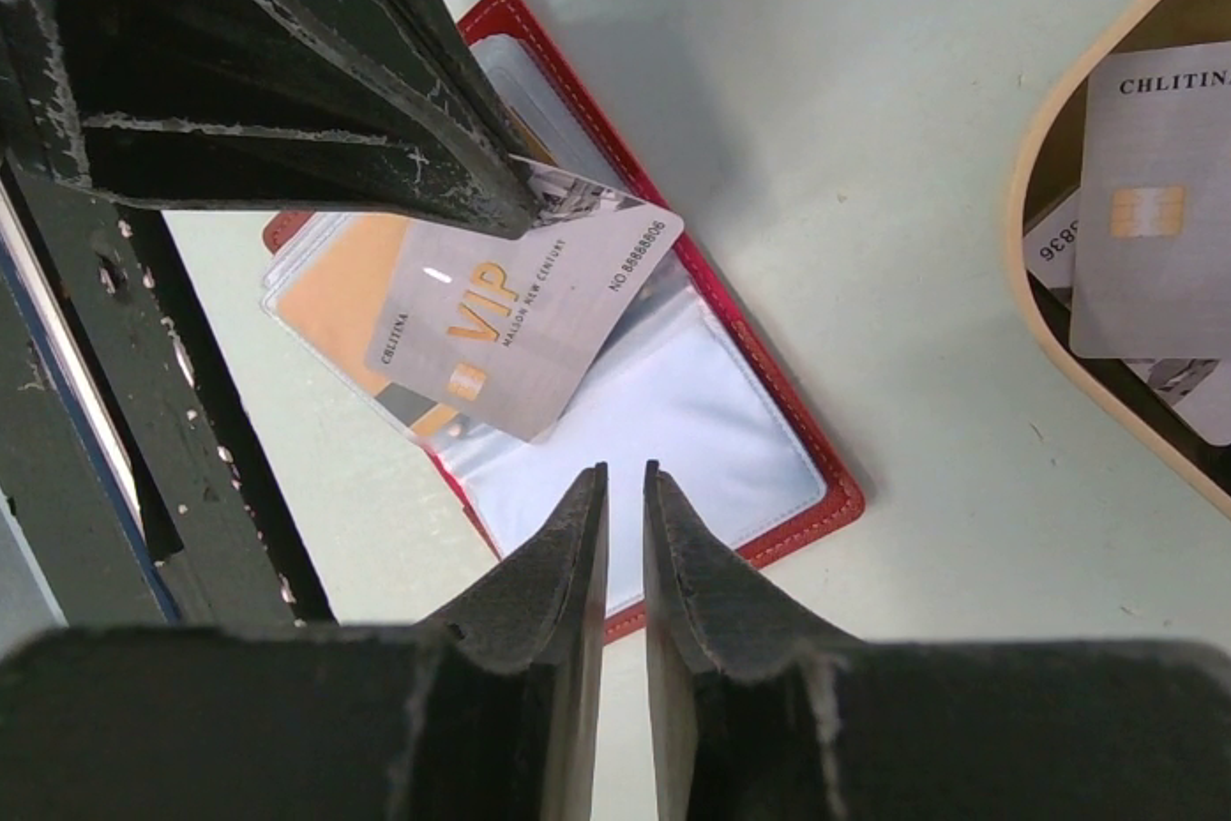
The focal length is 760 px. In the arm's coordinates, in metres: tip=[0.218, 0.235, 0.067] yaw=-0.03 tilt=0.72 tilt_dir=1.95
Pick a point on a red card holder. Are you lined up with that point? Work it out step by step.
Red card holder: pixel (502, 16)
Going straight down, the gripper lands at: (690, 416)
Offset right in the picture: about -0.050 m
Offset up in the picture: about 0.099 m
Picture right, in the arm's axes = (cos(yaw), sin(yaw)) = (cos(-0.03), sin(-0.03)) = (1.000, -0.030)
Picture up, in the arm's axes = (-sin(yaw), cos(yaw)) = (0.030, 1.000)
Move = offset right * picture right + offset up * picture up = -0.050 * (1.000, -0.030) + 0.099 * (0.030, 1.000) = (-0.047, 0.101) m
Target = tip + move = (0.218, 0.235) + (-0.047, 0.101) = (0.171, 0.336) m
Distance to move = sqrt((-0.047)^2 + 0.101^2) = 0.111 m
Lined up (within 0.02 m)? 0.111 >= 0.02, so no
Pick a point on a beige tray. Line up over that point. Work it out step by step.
Beige tray: pixel (1200, 7)
Going straight down, the gripper lands at: (690, 416)
Offset right in the picture: about 0.091 m
Offset up in the picture: about 0.087 m
Picture right, in the arm's axes = (cos(yaw), sin(yaw)) = (cos(-0.03), sin(-0.03)) = (1.000, -0.030)
Picture up, in the arm's axes = (-sin(yaw), cos(yaw)) = (0.030, 1.000)
Move = offset right * picture right + offset up * picture up = 0.091 * (1.000, -0.030) + 0.087 * (0.030, 1.000) = (0.094, 0.084) m
Target = tip + move = (0.218, 0.235) + (0.094, 0.084) = (0.312, 0.319) m
Distance to move = sqrt(0.094^2 + 0.084^2) = 0.126 m
Lined up before moving (within 0.02 m)? 0.126 >= 0.02, so no
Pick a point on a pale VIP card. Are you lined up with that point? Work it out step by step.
Pale VIP card: pixel (1226, 202)
Going straight down, the gripper lands at: (690, 416)
Offset right in the picture: about 0.100 m
Offset up in the picture: about 0.055 m
Picture right, in the arm's axes = (cos(yaw), sin(yaw)) = (cos(-0.03), sin(-0.03)) = (1.000, -0.030)
Picture up, in the arm's axes = (-sin(yaw), cos(yaw)) = (0.030, 1.000)
Move = offset right * picture right + offset up * picture up = 0.100 * (1.000, -0.030) + 0.055 * (0.030, 1.000) = (0.102, 0.052) m
Target = tip + move = (0.218, 0.235) + (0.102, 0.052) = (0.320, 0.287) m
Distance to move = sqrt(0.102^2 + 0.052^2) = 0.114 m
Lined up (within 0.02 m)? 0.114 >= 0.02, so no
